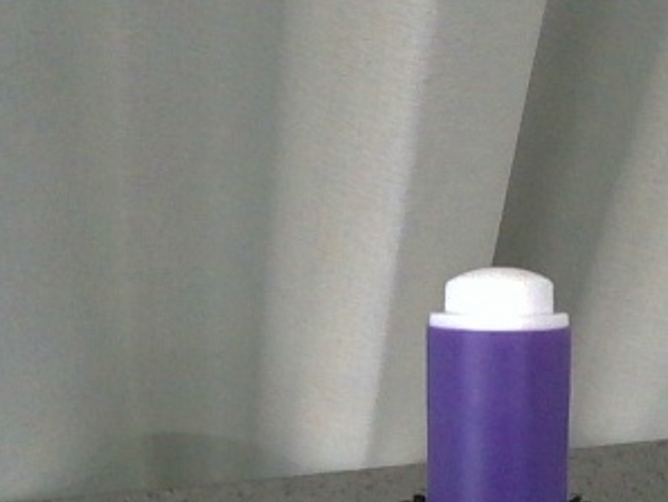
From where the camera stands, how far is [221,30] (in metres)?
0.325

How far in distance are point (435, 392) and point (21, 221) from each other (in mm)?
238

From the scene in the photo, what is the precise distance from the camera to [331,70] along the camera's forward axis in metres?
0.301

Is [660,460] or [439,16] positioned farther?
[660,460]

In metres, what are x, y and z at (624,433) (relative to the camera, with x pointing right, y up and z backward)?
(0.139, -0.087, -0.413)

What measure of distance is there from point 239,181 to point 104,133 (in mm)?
56

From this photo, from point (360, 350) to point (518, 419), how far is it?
261 millimetres

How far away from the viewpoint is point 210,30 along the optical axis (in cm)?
32.5

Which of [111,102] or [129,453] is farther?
[129,453]

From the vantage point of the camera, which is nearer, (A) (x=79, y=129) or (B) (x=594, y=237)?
(A) (x=79, y=129)

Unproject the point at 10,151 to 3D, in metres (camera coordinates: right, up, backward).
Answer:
(-0.098, 0.029, -0.286)

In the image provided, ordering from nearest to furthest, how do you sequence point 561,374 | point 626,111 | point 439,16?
point 561,374
point 439,16
point 626,111

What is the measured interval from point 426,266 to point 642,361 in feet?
0.421

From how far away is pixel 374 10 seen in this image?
282mm

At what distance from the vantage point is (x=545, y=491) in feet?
0.278

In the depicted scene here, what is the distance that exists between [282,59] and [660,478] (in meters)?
0.249

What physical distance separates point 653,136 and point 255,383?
0.194 m

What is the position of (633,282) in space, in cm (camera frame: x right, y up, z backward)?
(12.7, -1.3, -37.4)

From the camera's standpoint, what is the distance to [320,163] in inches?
12.56

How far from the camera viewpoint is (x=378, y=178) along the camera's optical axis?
306mm

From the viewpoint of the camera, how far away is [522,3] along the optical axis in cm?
29.3

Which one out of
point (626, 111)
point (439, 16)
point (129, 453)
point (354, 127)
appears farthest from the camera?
point (129, 453)

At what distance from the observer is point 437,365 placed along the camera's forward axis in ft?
0.294
